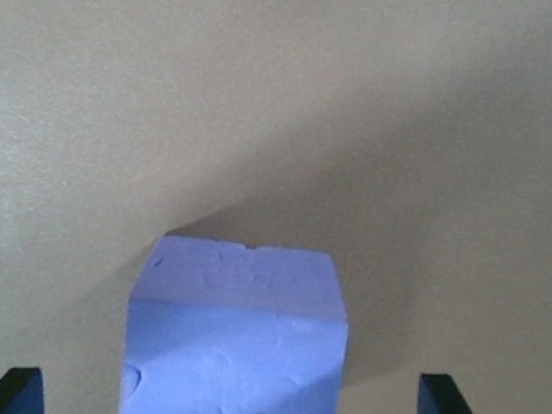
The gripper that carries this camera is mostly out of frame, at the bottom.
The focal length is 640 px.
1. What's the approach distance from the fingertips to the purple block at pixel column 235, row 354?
About 0.8 centimetres along the axis.
